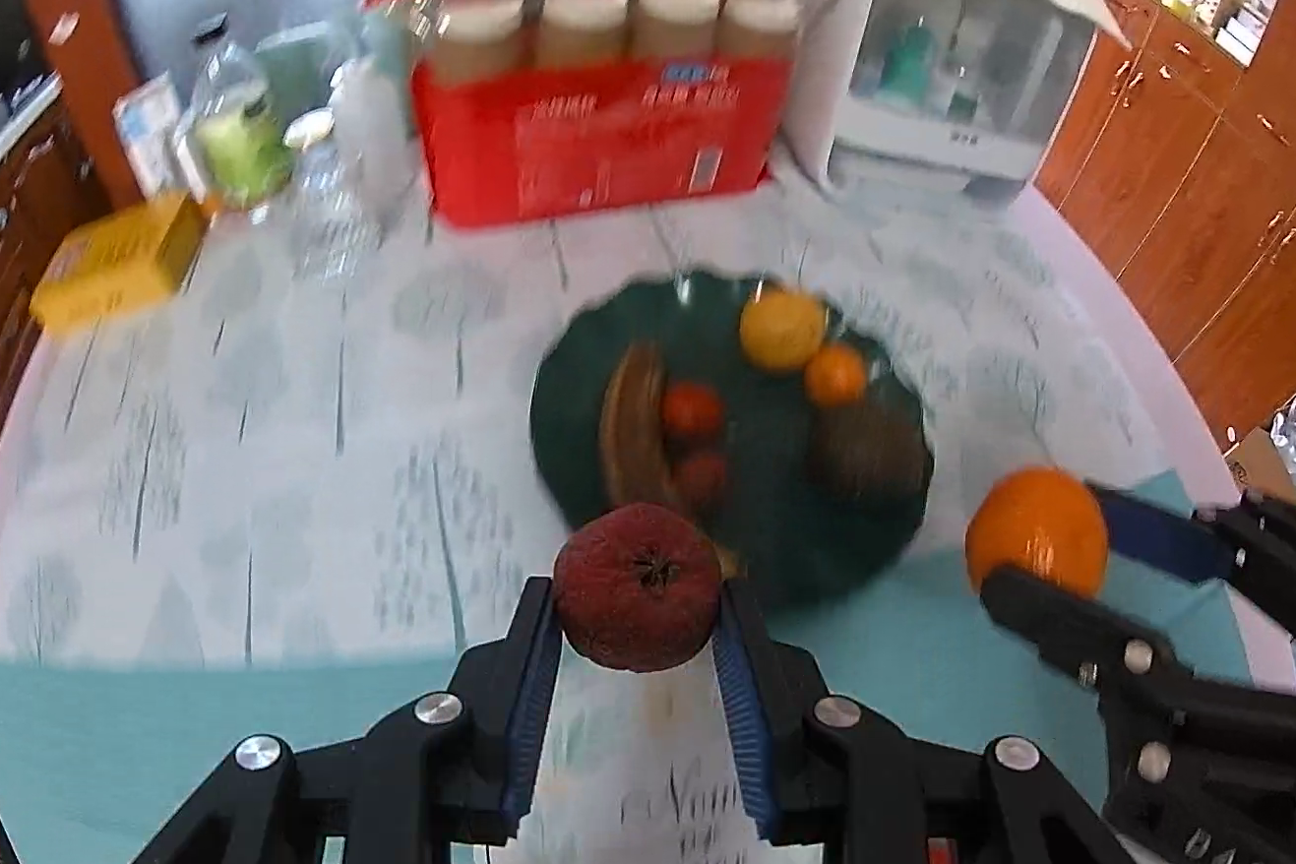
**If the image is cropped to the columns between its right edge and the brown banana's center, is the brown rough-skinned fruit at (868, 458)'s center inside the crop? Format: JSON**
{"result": "yes"}

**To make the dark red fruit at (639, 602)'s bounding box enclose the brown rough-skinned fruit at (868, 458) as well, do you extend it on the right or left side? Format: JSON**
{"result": "right"}

